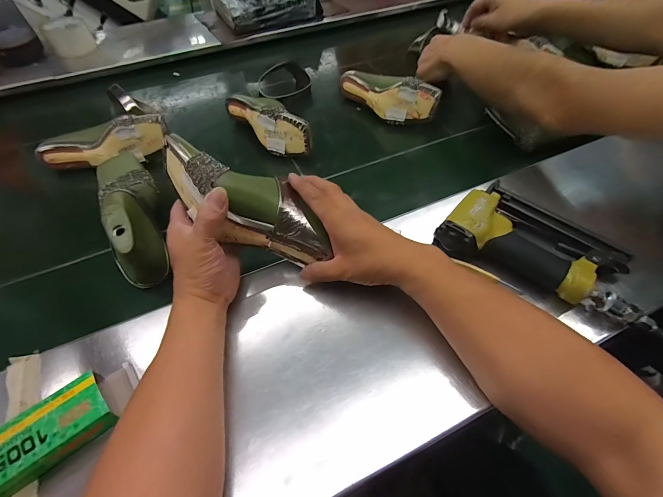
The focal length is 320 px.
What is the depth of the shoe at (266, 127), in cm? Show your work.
Opposite edges: (229, 96), (309, 152)
Real size parallel to the image plane ≈ 18.1 cm
Size in the image = √((309 − 229)² + (152 − 96)²) = 98 px
Depth = focal length × real size / size in the image = 320 × 18.1 / 98 = 59.1 cm
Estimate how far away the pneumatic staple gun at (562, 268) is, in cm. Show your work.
Opposite edges: (447, 216), (662, 337)
Real size parallel to the image plane ≈ 30.4 cm
Size in the image = √((662 − 447)² + (337 − 216)²) = 247 px
Depth = focal length × real size / size in the image = 320 × 30.4 / 247 = 39.4 cm
